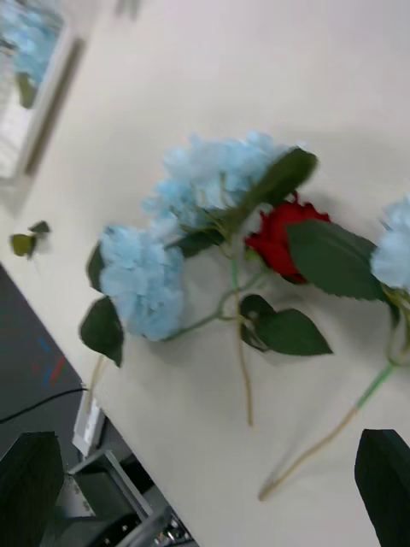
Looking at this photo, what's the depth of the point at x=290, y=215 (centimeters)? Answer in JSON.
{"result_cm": 27.9}

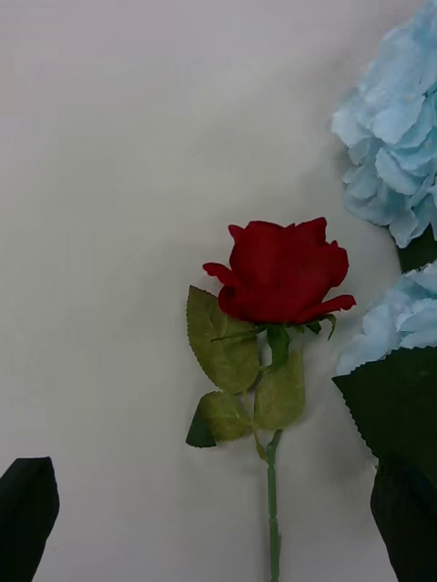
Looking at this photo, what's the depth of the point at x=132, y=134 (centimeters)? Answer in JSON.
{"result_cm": 27.2}

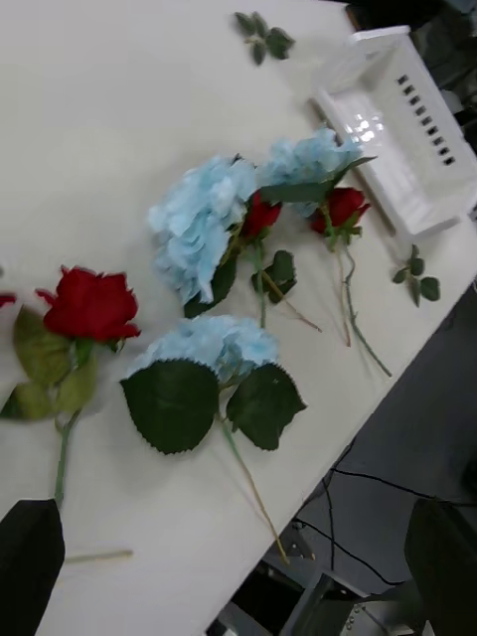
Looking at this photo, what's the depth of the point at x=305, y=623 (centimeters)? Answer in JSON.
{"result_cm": 59.1}

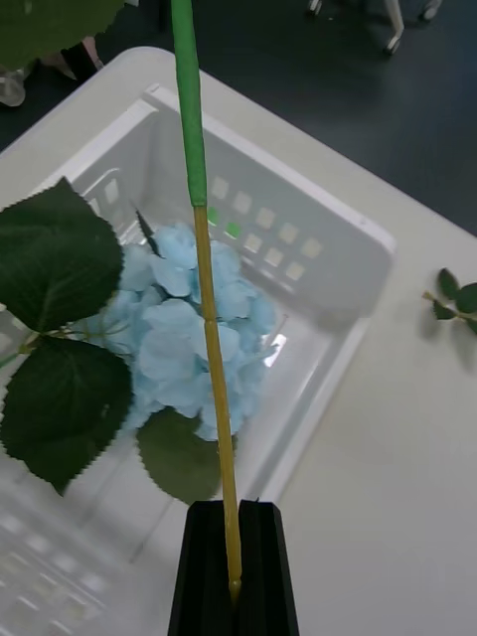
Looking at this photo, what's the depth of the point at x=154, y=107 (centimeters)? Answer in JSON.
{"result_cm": 32.2}

